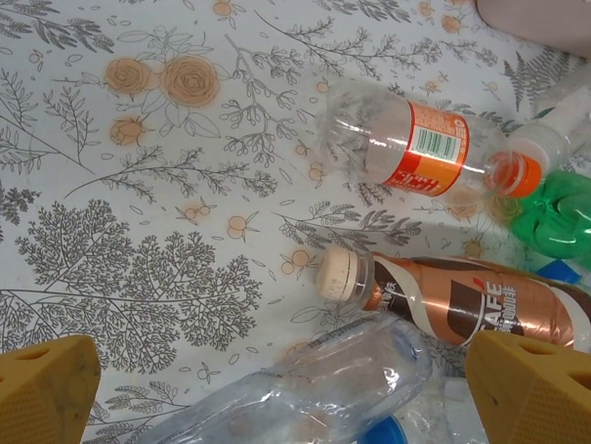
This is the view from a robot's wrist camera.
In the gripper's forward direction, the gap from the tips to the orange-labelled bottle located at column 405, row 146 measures 15.7 cm.
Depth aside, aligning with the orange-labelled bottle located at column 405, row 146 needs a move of 7.6 cm right and 0.7 cm up.
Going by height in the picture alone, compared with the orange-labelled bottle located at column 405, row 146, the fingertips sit lower.
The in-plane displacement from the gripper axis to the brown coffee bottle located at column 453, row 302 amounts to 10.1 cm right and 7.3 cm down.
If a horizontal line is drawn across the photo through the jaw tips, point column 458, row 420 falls below it.
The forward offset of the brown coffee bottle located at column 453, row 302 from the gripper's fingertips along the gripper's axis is 10.9 cm.
